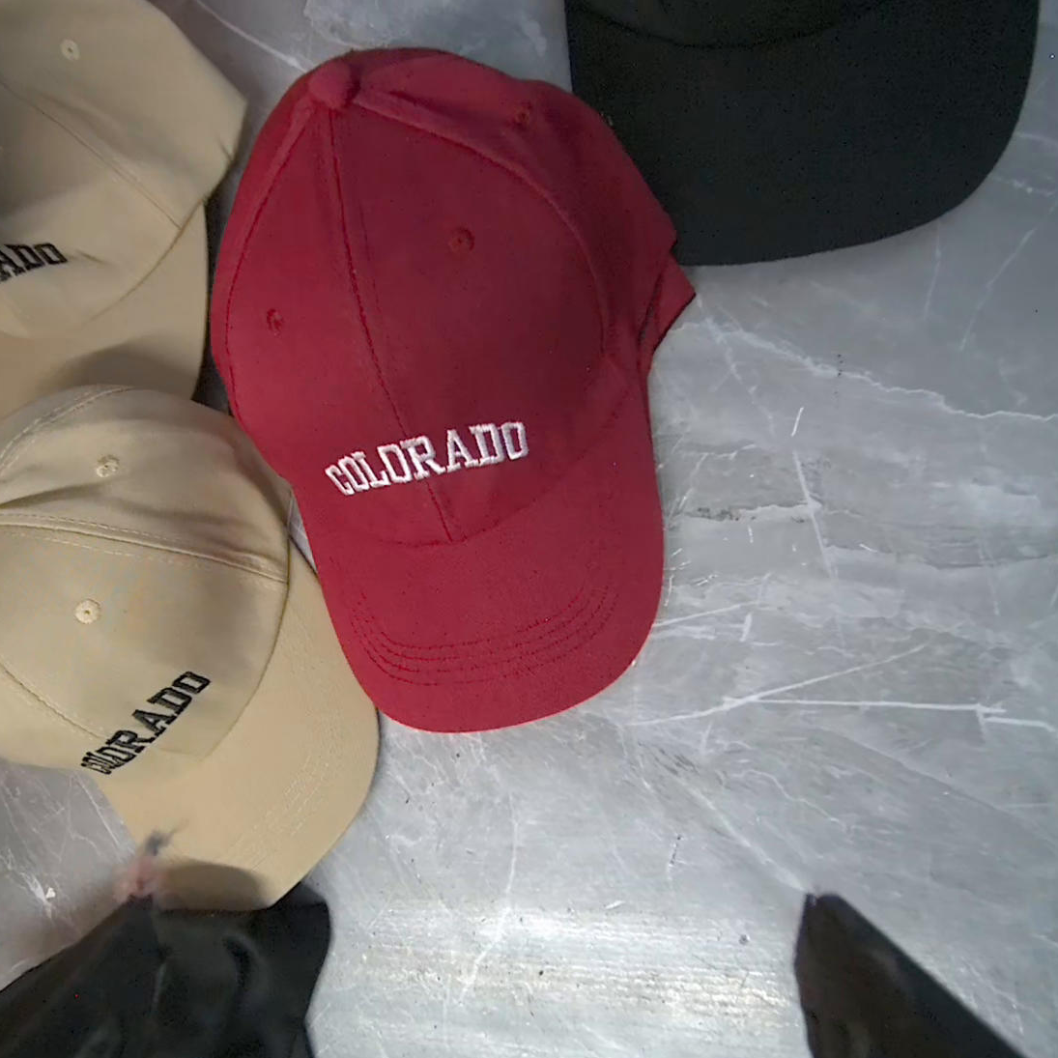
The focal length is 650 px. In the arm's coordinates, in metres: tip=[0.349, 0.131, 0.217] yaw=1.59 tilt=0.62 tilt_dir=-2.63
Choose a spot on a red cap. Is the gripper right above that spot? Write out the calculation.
Red cap: pixel (450, 281)
Going straight down, the gripper lands at: (631, 721)
Error right in the picture ≈ -0.044 m
Error up in the picture ≈ 0.145 m
Picture right, in the arm's axes = (cos(yaw), sin(yaw)) = (cos(1.59), sin(1.59)) = (-0.019, 1.000)
Picture up, in the arm's axes = (-sin(yaw), cos(yaw)) = (-1.000, -0.019)
Move = error right × picture right + error up × picture up = -0.044 × (-0.019, 1.000) + 0.145 × (-1.000, -0.019) = (-0.144, -0.047) m
Target = tip + move = (0.349, 0.131) + (-0.144, -0.047) = (0.205, 0.084) m
Length of the move = √((-0.144)² + (-0.047)²) = 0.151 m
Lined up (within 0.02 m)? 0.151 ≥ 0.02, so no
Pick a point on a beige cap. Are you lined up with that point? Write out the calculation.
Beige cap: pixel (57, 100)
Going straight down, the gripper lands at: (631, 721)
Error right in the picture ≈ -0.257 m
Error up in the picture ≈ 0.273 m
Picture right, in the arm's axes = (cos(yaw), sin(yaw)) = (cos(1.59), sin(1.59)) = (-0.019, 1.000)
Picture up, in the arm's axes = (-sin(yaw), cos(yaw)) = (-1.000, -0.019)
Move = error right × picture right + error up × picture up = -0.257 × (-0.019, 1.000) + 0.273 × (-1.000, -0.019) = (-0.268, -0.262) m
Target = tip + move = (0.349, 0.131) + (-0.268, -0.262) = (0.081, -0.131) m
Length of the move = √((-0.268)² + (-0.262)²) = 0.375 m
Lined up (within 0.02 m)? 0.375 ≥ 0.02, so no
